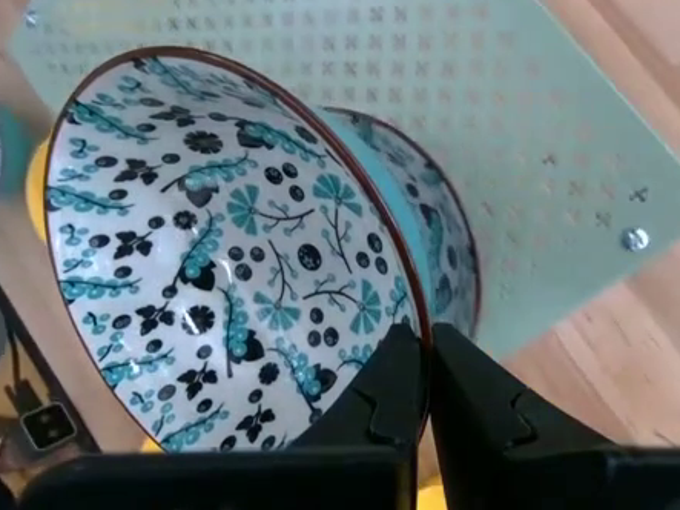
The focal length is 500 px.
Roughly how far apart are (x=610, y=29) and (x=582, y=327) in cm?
19.8

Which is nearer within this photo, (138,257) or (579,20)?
(138,257)

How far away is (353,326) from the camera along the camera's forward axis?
0.150 metres

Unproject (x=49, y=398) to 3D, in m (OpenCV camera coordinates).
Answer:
(-0.325, 0.161, 0.579)

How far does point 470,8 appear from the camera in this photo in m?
0.196

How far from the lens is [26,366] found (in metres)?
0.593

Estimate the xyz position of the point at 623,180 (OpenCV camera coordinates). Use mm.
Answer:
(110, -29, 184)

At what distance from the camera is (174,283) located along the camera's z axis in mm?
166

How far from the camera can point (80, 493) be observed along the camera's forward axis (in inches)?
1.46

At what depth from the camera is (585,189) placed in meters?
0.190

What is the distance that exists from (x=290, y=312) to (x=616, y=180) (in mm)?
134

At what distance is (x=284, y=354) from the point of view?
0.531ft

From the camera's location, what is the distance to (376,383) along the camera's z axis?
0.076m

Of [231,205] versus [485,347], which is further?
[485,347]

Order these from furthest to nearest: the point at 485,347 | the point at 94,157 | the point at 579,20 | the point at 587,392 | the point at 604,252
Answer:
1. the point at 587,392
2. the point at 579,20
3. the point at 485,347
4. the point at 604,252
5. the point at 94,157

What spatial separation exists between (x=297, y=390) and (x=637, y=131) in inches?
6.14

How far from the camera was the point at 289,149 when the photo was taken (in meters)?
0.147

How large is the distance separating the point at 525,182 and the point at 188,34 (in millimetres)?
182

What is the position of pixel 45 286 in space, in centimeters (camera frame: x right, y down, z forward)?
(-32.4, 3.5, 57.1)

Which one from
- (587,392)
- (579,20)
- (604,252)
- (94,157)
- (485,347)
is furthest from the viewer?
(587,392)

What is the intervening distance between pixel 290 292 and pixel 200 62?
0.075 metres

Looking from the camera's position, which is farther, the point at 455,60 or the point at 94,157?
the point at 455,60
